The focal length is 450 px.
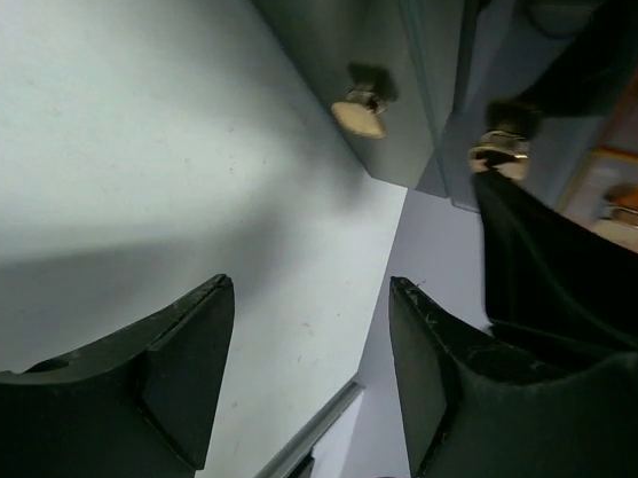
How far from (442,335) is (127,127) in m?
0.143

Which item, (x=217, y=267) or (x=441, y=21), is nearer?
(x=441, y=21)

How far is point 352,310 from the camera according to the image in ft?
1.749

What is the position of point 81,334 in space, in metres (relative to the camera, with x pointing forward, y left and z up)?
(0.185, 0.097, -0.039)

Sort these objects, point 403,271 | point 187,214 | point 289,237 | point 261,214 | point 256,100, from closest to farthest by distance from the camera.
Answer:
point 187,214 < point 256,100 < point 261,214 < point 289,237 < point 403,271

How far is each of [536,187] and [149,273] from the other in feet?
0.790

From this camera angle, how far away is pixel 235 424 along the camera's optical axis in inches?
13.38

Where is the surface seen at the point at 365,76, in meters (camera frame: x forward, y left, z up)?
(0.225, -0.024, 0.082)

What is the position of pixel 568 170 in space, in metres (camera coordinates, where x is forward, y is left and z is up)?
(0.250, -0.141, 0.039)

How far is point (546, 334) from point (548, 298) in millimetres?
16

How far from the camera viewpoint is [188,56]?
0.189 m

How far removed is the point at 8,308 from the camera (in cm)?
15.3

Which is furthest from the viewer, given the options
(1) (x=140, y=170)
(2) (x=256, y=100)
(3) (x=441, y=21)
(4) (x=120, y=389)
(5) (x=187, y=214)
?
(2) (x=256, y=100)

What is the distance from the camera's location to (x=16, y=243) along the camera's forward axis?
0.488ft

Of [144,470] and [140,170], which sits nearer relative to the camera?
[144,470]

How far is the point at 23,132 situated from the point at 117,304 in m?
0.085

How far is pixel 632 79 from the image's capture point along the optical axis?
156 mm

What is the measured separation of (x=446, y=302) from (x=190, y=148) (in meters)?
0.521

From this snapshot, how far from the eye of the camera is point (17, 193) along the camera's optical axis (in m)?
0.144

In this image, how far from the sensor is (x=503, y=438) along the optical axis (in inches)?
2.17

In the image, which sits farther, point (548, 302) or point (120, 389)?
point (548, 302)

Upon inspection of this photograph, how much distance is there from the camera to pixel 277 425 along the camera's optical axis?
1.390 feet

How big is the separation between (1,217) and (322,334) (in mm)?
352
